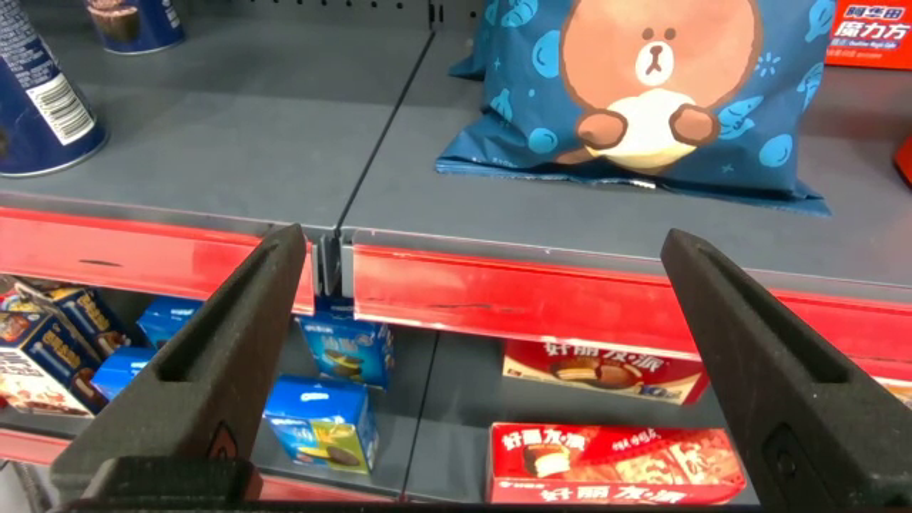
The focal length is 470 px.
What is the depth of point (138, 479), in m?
0.056
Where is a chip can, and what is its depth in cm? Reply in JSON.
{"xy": [52, 133], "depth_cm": 28.1}
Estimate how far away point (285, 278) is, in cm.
10.6
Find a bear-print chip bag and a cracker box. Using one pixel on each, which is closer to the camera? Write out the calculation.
Bear-print chip bag: at (650, 91), depth ≈ 22.0 cm
Cracker box: at (318, 413), depth ≈ 48.6 cm
Comparison: 22.0 < 48.6
Closer to the camera: bear-print chip bag
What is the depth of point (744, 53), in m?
0.207
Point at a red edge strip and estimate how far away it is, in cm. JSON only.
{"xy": [131, 255], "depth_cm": 26.4}
